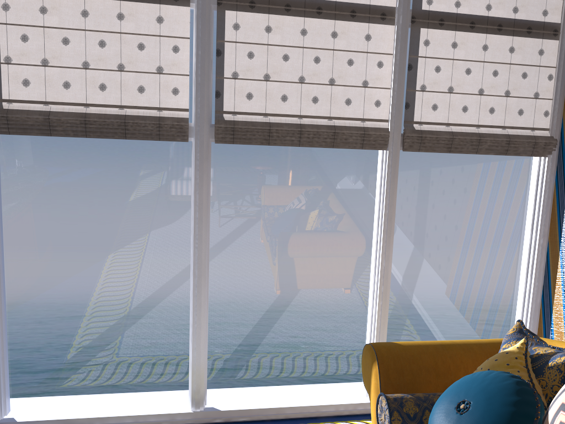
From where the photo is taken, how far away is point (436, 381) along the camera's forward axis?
7.93ft

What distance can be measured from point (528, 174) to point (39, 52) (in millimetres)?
28132

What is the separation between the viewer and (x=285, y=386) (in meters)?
8.95

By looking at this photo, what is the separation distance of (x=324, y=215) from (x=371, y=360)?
24.2 m

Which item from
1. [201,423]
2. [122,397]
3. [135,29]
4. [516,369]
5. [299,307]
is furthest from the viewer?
[299,307]

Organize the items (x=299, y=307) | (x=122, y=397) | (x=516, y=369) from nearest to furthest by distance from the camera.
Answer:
(x=516, y=369)
(x=122, y=397)
(x=299, y=307)

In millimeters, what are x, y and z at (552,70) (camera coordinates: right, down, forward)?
(2144, -1215, 4052)

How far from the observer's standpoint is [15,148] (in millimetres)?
22607

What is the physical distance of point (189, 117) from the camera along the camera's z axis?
26099 mm

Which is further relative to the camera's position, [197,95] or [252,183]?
[252,183]

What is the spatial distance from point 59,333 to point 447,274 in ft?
65.0

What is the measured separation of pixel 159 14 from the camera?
3463 millimetres

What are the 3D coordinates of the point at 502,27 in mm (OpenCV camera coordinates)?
(1680, -1520, 3919)

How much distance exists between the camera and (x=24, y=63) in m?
3.36

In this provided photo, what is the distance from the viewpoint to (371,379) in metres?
2.47

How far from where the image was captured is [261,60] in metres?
3.63

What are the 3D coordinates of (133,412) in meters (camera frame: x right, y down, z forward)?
(-1.26, 1.54, 3.87)

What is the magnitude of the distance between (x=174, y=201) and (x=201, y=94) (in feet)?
71.5

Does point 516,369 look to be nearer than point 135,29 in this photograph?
Yes

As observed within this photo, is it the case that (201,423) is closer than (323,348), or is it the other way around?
(201,423)

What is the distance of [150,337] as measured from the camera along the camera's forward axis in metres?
23.8

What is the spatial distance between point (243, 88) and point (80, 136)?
3.97ft

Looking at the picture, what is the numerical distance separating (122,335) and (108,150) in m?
9.03
